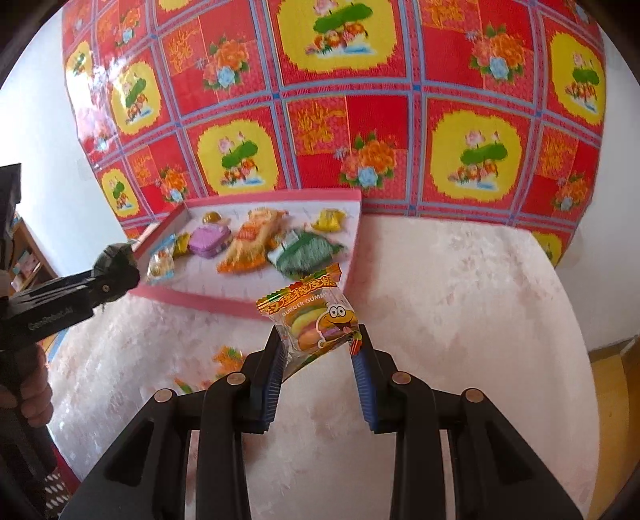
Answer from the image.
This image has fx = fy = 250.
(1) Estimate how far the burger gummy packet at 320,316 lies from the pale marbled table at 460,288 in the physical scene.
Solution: 148 mm
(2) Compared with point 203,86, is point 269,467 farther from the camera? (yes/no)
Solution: no
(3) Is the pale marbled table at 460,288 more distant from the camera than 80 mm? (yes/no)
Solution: yes
